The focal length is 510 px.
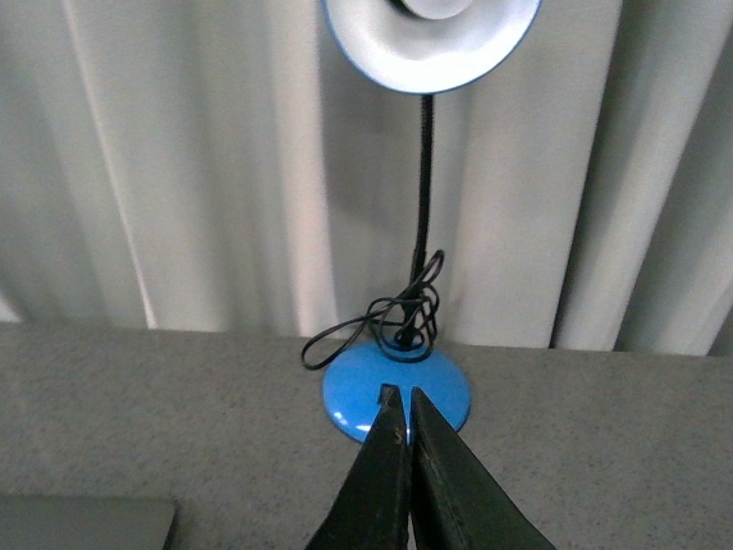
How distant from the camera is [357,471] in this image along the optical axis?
76 mm

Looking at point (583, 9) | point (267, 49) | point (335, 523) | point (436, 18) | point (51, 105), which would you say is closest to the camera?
point (335, 523)

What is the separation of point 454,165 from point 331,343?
0.22 meters

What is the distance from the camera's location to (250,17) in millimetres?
413

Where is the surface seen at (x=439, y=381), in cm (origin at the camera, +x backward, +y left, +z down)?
(-46.8, -6.7, 9.8)

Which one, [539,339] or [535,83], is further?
[539,339]

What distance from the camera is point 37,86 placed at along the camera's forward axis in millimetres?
459

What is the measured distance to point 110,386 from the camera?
1.559 ft

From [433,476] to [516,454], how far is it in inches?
15.59

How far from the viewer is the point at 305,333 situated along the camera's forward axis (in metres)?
0.56

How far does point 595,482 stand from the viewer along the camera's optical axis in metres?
0.41

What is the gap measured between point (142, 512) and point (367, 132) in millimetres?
352

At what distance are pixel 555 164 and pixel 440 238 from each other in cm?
12.3

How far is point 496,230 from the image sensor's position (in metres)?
0.48

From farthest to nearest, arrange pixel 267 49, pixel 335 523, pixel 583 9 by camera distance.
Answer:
pixel 267 49 > pixel 583 9 > pixel 335 523

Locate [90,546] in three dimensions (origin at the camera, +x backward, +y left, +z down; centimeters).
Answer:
(-33.5, 18.9, 18.6)

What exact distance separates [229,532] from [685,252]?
490 mm

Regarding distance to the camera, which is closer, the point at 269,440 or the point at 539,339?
the point at 269,440

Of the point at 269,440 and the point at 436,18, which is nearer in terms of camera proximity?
the point at 436,18

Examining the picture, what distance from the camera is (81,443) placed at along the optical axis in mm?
417

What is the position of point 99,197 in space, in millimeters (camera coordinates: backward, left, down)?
(-529, 283, -82)

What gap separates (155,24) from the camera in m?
0.40

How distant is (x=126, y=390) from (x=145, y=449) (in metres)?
0.08
